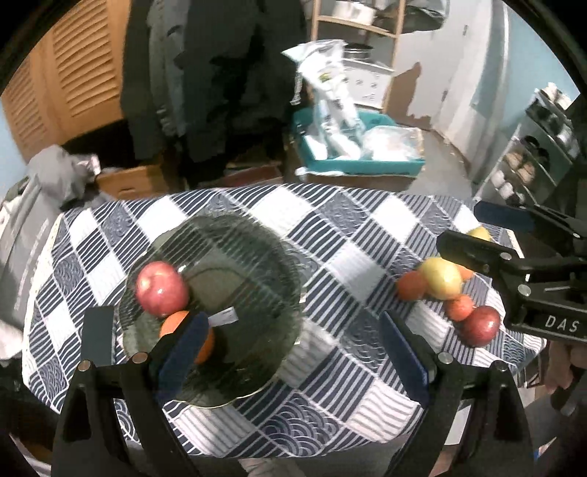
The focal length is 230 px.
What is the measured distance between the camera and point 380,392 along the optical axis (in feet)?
0.710

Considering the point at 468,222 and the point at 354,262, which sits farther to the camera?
the point at 468,222

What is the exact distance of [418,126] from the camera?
1492 millimetres

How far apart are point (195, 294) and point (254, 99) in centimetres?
50.4

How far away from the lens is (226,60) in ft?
1.095

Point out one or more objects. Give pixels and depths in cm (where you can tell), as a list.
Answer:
- teal tray (360, 167): 50.6 cm
- orange (172, 325)
- checked tablecloth (352, 257): 32.5 cm
- ribbed glass bowl (257, 257)
- yellow apple (442, 279): 26.9 cm
- metal rack (532, 154)

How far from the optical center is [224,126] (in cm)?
49.0

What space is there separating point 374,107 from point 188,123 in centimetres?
62.5

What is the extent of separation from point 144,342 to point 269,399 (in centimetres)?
18.4

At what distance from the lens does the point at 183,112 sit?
1.343 ft

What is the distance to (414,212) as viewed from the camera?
1.265 feet

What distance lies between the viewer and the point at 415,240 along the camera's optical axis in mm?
365

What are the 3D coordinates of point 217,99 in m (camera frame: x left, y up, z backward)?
(0.168, 0.336, -0.410)

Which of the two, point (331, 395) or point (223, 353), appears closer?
point (331, 395)

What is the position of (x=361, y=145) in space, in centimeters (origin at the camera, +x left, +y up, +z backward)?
(-18.7, 27.6, -54.2)

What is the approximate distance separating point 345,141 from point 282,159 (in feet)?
0.831

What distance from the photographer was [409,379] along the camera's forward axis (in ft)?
0.229

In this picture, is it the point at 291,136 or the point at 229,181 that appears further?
the point at 229,181
